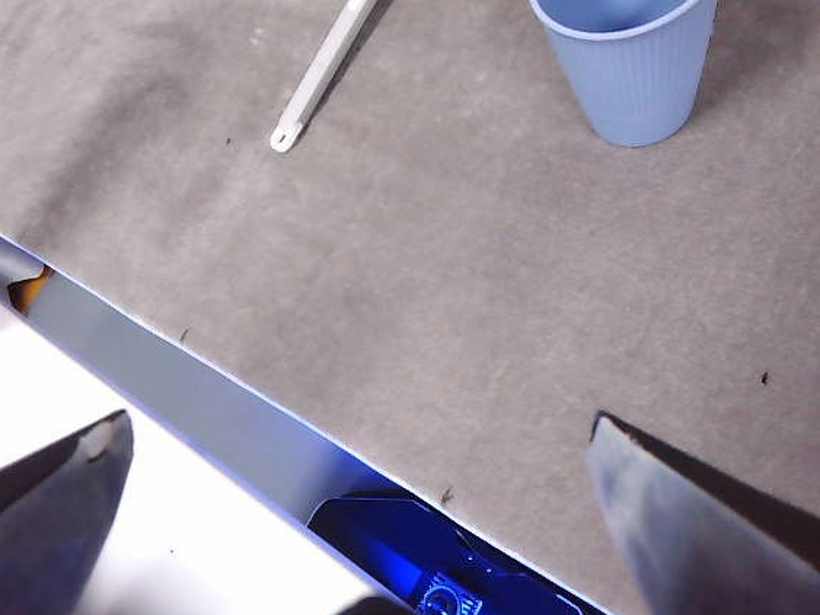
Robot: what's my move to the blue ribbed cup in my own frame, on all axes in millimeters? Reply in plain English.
141 mm right, 86 mm up and 269 mm forward in the hand's frame.
